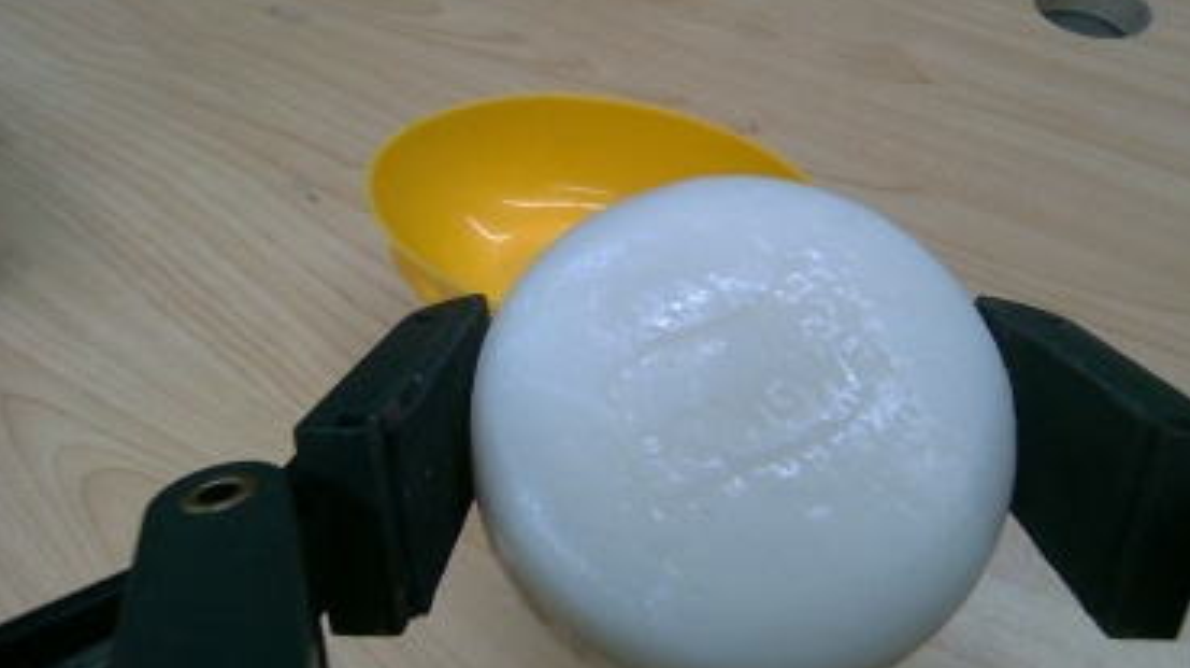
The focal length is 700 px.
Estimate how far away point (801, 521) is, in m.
0.070
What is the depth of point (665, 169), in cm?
20.0
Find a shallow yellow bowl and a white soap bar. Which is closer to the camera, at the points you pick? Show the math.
Shallow yellow bowl: at (507, 166), depth ≈ 20.6 cm
White soap bar: at (743, 404), depth ≈ 7.4 cm
Comparison: 7.4 < 20.6
Answer: white soap bar
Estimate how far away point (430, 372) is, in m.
0.077
